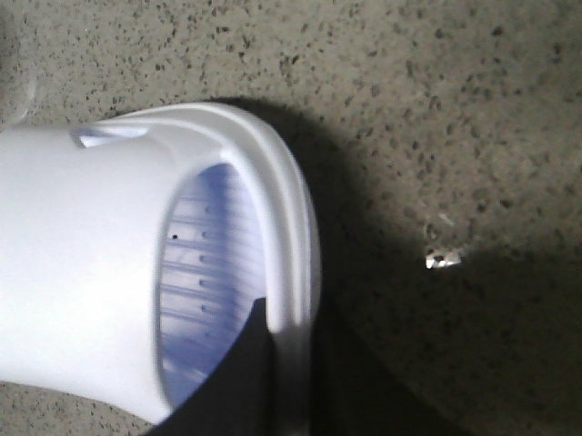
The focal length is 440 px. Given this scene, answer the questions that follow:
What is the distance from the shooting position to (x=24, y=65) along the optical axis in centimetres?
24.4

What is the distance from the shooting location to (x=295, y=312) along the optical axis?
98 mm

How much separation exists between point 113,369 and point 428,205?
3.68 inches

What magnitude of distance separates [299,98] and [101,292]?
81mm

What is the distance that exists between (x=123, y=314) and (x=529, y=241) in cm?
10.2

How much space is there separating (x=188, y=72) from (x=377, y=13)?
3.07 inches

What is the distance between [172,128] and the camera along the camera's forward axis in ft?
0.434

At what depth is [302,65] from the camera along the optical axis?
0.140 m

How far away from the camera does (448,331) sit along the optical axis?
117 millimetres

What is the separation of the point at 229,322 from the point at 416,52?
0.309 feet

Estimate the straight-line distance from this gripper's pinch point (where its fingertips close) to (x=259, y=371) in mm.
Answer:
39

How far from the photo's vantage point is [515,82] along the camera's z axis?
0.106 metres

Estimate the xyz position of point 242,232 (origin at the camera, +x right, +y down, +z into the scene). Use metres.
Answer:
(-0.016, 0.007, 0.133)

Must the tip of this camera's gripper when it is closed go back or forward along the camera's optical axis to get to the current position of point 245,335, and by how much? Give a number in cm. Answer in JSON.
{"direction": "back", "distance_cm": 2.4}

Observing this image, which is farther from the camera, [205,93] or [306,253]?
[205,93]

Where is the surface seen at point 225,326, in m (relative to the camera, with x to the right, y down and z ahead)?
(-0.021, 0.036, 0.137)

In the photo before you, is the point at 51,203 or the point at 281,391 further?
the point at 51,203

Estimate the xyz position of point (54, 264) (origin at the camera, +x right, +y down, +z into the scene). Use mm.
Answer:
(-66, 15, 122)

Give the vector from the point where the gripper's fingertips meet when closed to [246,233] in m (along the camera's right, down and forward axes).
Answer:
(-0.015, -0.024, 0.014)

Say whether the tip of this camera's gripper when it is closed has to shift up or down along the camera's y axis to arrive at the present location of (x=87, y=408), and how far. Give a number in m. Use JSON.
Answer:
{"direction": "down", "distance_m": 0.066}

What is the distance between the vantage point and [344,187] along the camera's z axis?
0.437ft

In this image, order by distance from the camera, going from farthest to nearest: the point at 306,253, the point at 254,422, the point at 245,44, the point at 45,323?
1. the point at 245,44
2. the point at 45,323
3. the point at 306,253
4. the point at 254,422

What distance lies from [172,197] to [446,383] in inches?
3.44

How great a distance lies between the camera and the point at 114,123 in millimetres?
146

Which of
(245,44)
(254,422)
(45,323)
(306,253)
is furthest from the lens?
(245,44)

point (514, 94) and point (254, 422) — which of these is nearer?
point (254, 422)

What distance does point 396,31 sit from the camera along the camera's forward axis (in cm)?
12.2
